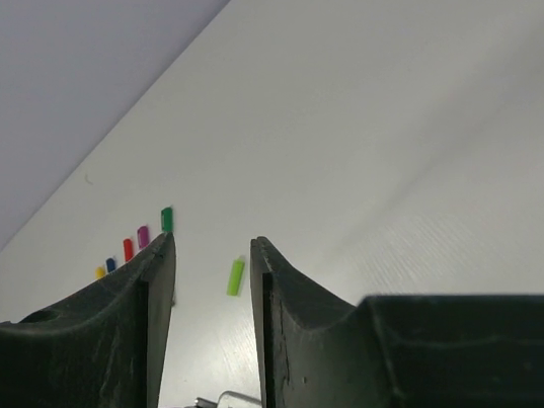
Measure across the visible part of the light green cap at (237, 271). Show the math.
Physical size ~ 4.9 cm
Opposite edges: (231, 296), (241, 255)
Apparent size = sqrt((241 - 231)**2 + (296 - 255)**2) = 42 px
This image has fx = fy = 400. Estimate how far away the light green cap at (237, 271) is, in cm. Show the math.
Depth = focal length * physical size / apparent size = 400 * 4.9 / 42 = 46.7 cm
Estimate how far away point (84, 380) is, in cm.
6.2
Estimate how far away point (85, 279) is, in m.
0.649
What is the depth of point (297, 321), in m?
0.074
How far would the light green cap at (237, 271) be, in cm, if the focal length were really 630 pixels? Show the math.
Depth = focal length * physical size / apparent size = 630 * 4.9 / 42 = 73.5 cm
